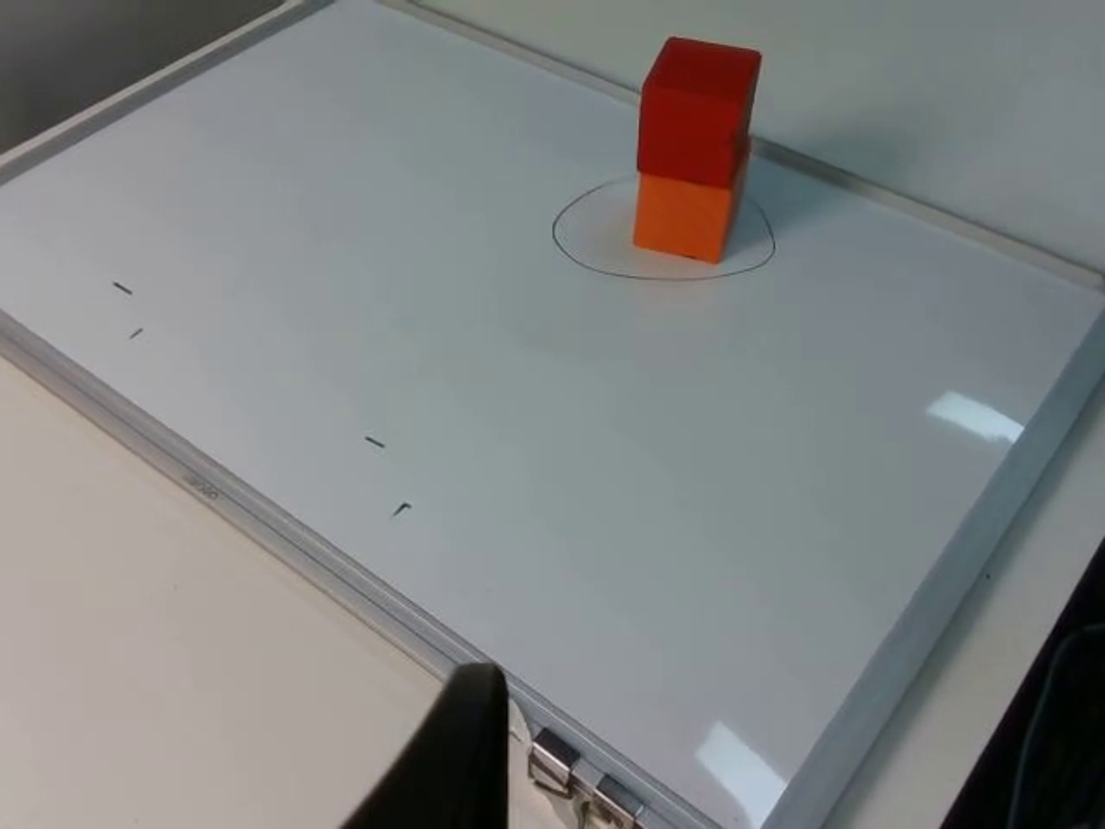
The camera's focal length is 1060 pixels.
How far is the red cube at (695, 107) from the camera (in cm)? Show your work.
Actual span ≈ 6.8 cm
Edges: (683, 178), (707, 44)
Span in the image = √((707 − 683)² + (178 − 44)²) = 136 px
Distance = focal length × actual span / span in the image = 1060 × 6.8 / 136 = 53.0 cm
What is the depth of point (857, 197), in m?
0.631
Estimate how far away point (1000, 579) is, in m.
0.457
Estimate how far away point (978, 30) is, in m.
0.757
